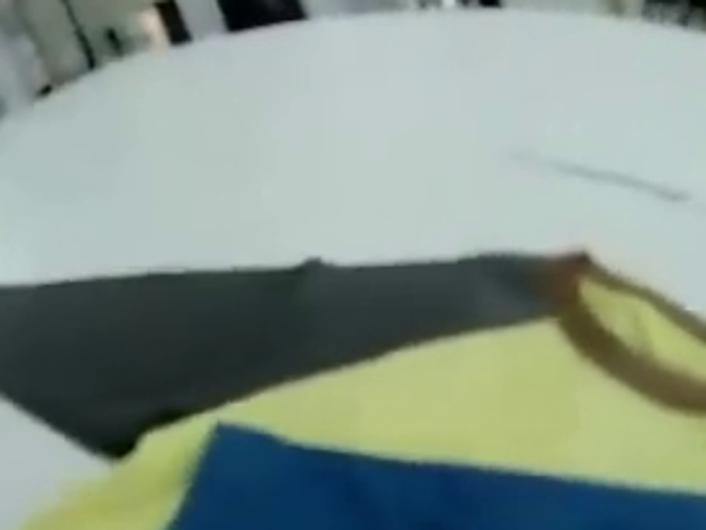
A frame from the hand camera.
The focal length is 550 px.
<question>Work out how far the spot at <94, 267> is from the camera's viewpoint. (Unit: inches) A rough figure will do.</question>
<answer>About 15in.</answer>
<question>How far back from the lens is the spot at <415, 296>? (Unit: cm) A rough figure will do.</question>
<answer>26cm or so.</answer>
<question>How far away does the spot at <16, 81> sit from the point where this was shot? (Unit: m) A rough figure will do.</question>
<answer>I'd say 4.81m.</answer>
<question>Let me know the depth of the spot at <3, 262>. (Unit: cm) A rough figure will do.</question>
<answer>43cm.</answer>
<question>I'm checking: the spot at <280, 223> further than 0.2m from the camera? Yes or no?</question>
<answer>Yes.</answer>
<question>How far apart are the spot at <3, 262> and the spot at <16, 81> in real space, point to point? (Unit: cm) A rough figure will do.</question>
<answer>I'd say 577cm.</answer>
